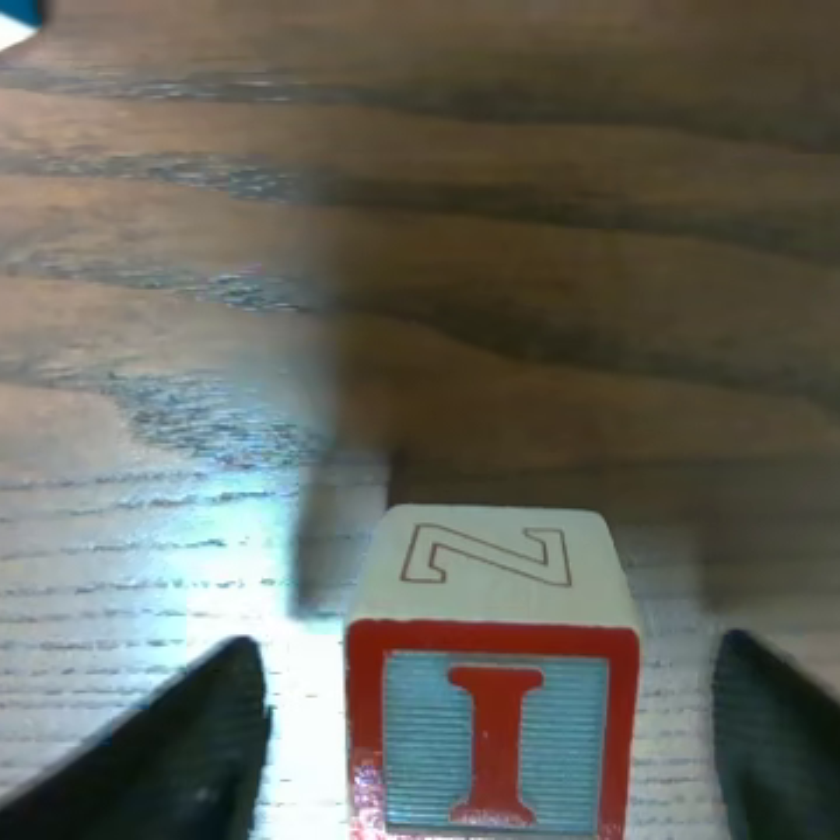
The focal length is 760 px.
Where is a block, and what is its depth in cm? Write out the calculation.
Location: (493, 628)
Edges: (346, 673), (638, 673)
Size in pixels = 638 - 346 = 292 px
Physical size ≈ 2.9 cm
Distance from the camera = focal length * physical size / size in pixels = 760 * 2.9 / 292 = 7.5 cm
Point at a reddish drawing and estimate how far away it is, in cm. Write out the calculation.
Location: (435, 537)
Edges: (409, 552), (568, 557)
Size in pixels = sqrt((568 - 409)^2 + (557 - 552)^2) = 159 px
Physical size ≈ 1.8 cm
Distance from the camera = focal length * physical size / size in pixels = 760 * 1.8 / 159 = 8.6 cm
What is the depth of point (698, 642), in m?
0.11
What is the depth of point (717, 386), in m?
0.10
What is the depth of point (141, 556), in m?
0.11
